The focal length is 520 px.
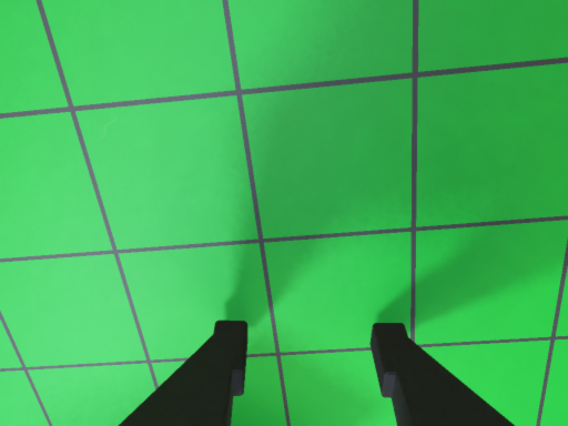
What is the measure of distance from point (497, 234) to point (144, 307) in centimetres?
9.0

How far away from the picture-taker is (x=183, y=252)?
0.128 meters

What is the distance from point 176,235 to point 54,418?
7.8cm

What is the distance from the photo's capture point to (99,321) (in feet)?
0.458

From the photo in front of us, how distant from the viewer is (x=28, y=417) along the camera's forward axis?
15.8 cm

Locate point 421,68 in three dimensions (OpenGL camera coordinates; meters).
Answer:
(0.028, 0.029, -0.105)

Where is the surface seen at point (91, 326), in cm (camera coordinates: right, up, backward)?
(-5.2, -3.1, -14.0)

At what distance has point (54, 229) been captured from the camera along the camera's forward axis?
0.126 meters

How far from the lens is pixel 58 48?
10.6 centimetres

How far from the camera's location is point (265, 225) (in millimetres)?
124

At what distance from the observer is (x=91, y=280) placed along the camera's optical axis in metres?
0.133

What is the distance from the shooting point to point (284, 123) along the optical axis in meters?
0.112

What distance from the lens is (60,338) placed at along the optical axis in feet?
0.469

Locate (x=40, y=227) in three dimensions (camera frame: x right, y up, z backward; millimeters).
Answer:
(-59, -4, -126)
